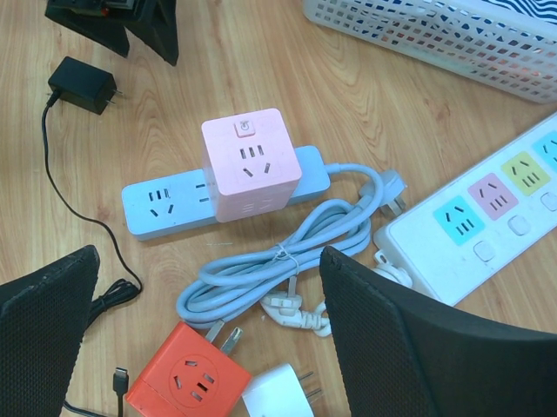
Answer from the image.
- If the gripper drifted off the white power strip @ (471, 228) and ended up over the light-blue power strip @ (168, 208), which way did it drift, right or left?
- left
- Looking through the camera, which side of the white power strip @ (471, 228) does the light-blue power strip @ (168, 208) sit on, right or left?
- left
- With only rightward moves allowed in the camera's view, which of the black plug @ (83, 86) or the pink cube socket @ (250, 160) should be moved to close the gap between them?
- the black plug
- Which of the black plug or the pink cube socket would a right-to-left scan of the image pass over first?
- the pink cube socket
